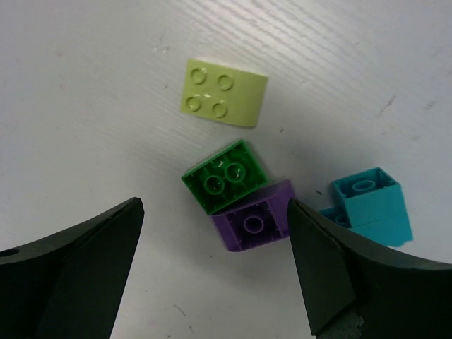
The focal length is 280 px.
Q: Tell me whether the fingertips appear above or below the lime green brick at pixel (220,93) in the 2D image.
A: Below
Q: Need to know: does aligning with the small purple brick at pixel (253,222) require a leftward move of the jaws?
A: Nope
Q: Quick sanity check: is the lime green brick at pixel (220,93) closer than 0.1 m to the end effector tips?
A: Yep
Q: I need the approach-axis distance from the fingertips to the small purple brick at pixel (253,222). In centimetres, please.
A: 1.3 cm
